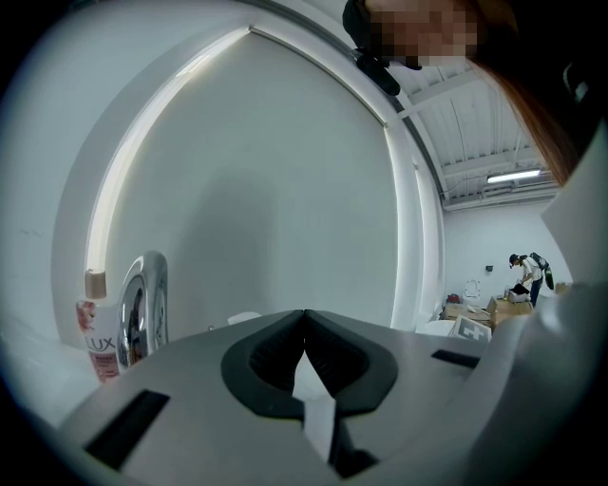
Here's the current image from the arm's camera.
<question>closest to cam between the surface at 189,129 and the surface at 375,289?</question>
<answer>surface at 189,129</answer>
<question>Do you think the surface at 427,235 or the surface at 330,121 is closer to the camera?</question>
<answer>surface at 330,121</answer>
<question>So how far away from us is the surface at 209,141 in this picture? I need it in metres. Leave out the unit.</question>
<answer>0.345</answer>
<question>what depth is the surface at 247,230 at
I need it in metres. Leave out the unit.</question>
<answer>0.403</answer>
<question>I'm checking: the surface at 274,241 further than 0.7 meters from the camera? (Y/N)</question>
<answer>N</answer>
